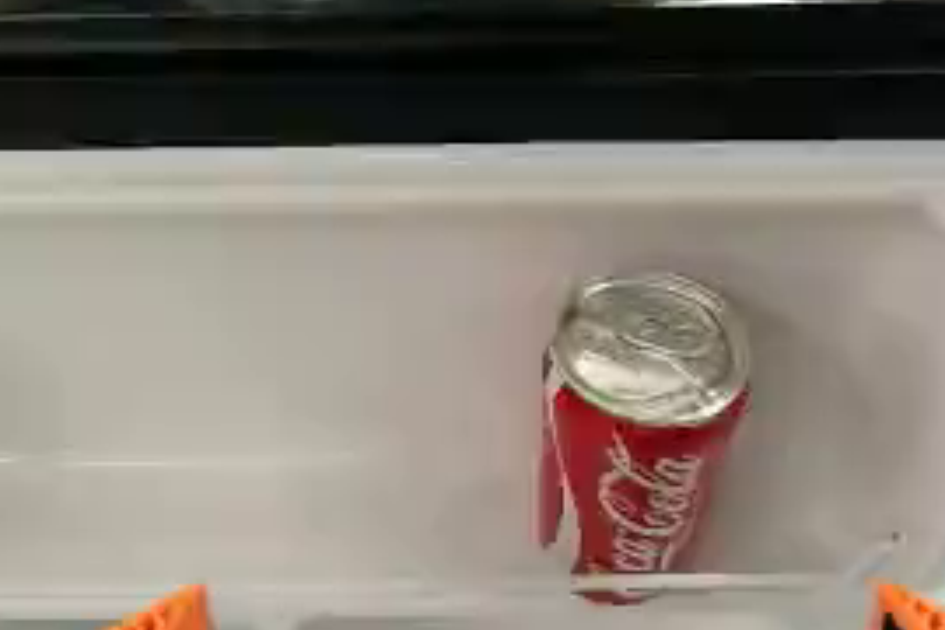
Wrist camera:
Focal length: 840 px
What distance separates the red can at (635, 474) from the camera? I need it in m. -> Approximately 0.219 metres.
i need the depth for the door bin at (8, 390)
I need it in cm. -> Approximately 28.3 centimetres.
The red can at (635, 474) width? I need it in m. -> Approximately 0.050 metres.
